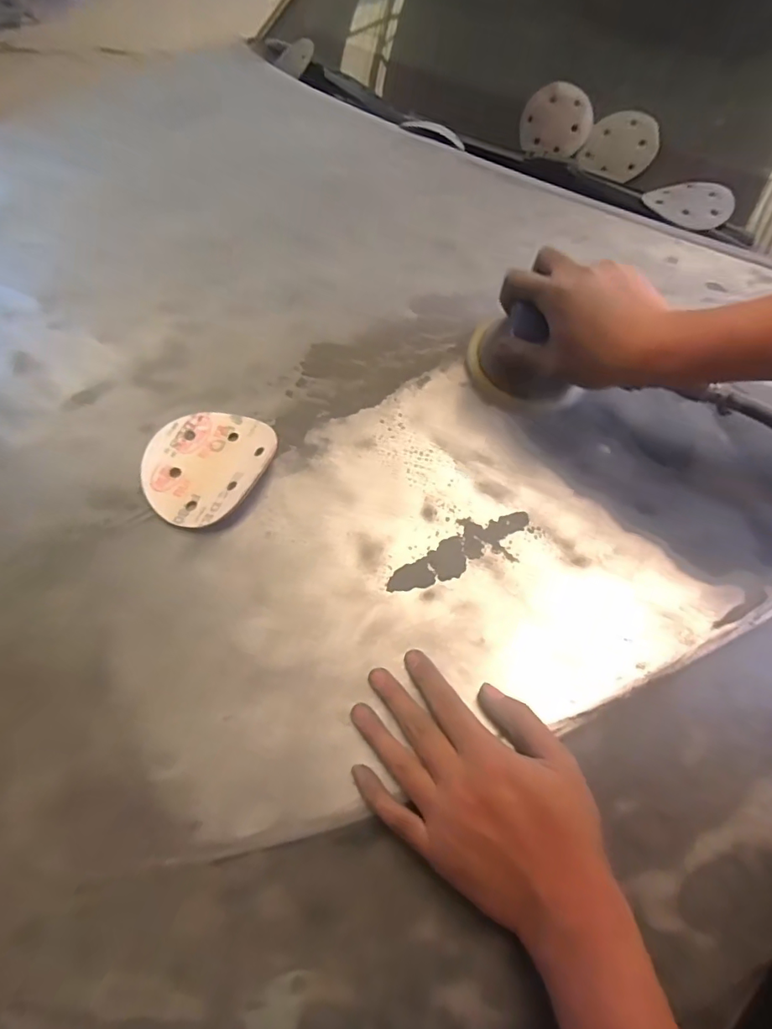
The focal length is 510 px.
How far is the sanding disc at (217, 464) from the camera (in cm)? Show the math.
Opposite edges: (140, 462), (271, 462)
True size ≈ 11.5 cm
Apparent size = 271 - 140 = 131 px
Distance from the camera = focal length · true size / apparent size = 510 · 11.5 / 131 = 44.8 cm
